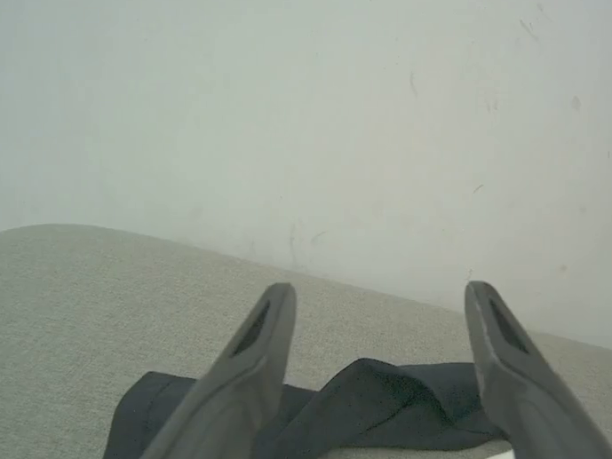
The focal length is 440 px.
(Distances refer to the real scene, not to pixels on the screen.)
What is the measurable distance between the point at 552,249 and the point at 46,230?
2.034 feet

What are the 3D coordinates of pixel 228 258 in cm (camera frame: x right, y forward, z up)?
(-8.5, 52.0, -3.4)

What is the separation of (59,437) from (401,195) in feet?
1.46

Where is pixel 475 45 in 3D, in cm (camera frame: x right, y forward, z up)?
(20.0, 49.7, 22.0)

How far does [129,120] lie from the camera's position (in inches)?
25.46

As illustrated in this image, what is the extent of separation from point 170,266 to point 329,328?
0.18 metres

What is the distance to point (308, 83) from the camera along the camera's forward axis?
0.57 m

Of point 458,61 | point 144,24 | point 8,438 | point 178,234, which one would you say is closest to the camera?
point 8,438

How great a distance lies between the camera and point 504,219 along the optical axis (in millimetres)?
560

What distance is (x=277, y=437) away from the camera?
9.76 inches

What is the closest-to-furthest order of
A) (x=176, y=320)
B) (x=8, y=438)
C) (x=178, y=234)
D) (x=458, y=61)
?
(x=8, y=438), (x=176, y=320), (x=458, y=61), (x=178, y=234)

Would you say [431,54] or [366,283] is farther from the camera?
[366,283]

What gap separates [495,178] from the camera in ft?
1.78

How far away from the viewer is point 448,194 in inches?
22.39

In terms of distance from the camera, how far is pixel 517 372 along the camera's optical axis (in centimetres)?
7.1

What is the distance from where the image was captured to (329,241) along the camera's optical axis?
63.9 cm

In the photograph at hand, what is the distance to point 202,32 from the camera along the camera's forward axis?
57.8 cm

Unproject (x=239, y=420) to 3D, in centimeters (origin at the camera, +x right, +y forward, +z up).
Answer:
(-1.1, 7.7, -3.2)

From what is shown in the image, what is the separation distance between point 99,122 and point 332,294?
0.42m

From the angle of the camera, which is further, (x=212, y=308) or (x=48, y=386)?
(x=212, y=308)

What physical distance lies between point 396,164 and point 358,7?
195 millimetres

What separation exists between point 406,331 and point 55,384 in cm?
27.1

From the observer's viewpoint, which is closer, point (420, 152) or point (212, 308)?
point (212, 308)
